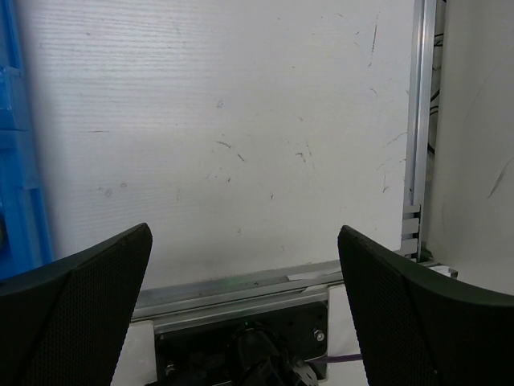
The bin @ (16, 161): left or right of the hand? left
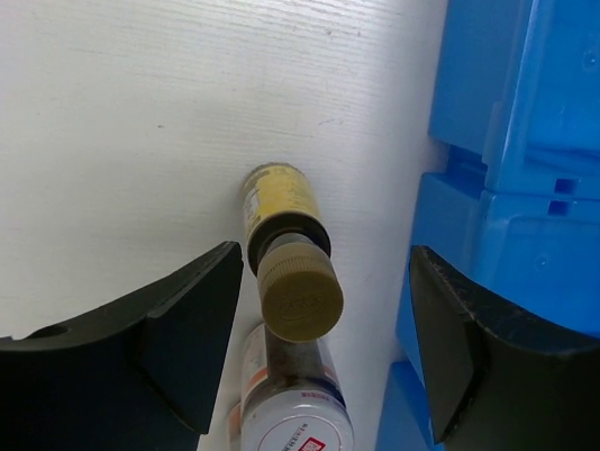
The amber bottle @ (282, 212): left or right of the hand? left
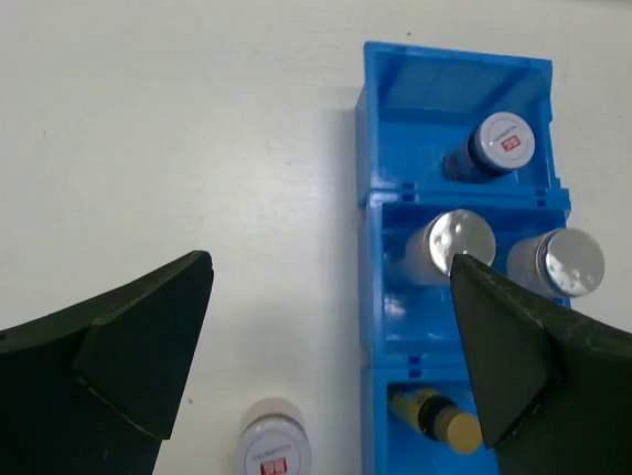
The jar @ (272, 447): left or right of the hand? left
